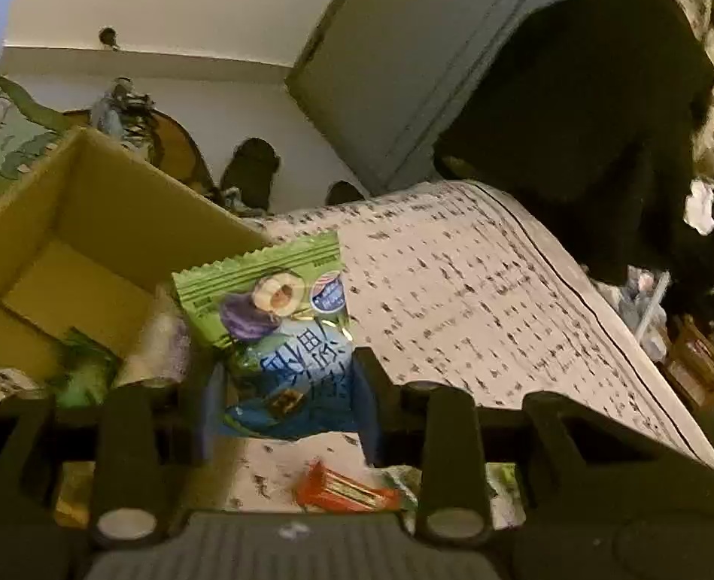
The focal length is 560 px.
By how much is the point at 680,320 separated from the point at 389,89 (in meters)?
0.972

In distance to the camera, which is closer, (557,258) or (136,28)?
(557,258)

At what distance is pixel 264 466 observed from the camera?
0.325 meters

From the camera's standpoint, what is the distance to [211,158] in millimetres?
1227

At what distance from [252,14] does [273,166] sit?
48.3 centimetres

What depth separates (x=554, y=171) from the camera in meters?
0.681

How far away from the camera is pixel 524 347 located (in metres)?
0.537

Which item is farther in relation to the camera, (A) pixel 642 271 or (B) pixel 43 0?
(B) pixel 43 0

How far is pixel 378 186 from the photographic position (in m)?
1.493

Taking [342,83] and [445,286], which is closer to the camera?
[445,286]

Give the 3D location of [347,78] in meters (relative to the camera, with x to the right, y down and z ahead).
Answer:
(-0.018, -0.594, 1.505)

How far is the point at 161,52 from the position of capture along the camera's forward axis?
1.262m

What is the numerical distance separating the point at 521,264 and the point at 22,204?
52.5 centimetres

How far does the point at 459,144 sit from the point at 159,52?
2.907ft

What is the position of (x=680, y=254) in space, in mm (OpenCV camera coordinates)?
(506, -40, 767)

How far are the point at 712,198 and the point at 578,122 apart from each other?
0.994 ft

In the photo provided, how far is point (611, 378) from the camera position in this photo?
58.1 cm

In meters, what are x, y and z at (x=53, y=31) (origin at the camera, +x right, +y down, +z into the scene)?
(-0.675, -0.571, 1.021)

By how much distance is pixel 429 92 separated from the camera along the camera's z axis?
4.438 feet

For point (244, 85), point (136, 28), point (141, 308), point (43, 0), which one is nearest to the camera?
point (141, 308)

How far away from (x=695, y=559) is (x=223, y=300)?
0.113 metres

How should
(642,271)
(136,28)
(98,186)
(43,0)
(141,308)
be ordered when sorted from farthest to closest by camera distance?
(136,28) → (43,0) → (642,271) → (141,308) → (98,186)

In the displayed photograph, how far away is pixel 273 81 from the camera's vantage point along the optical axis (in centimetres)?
158.4
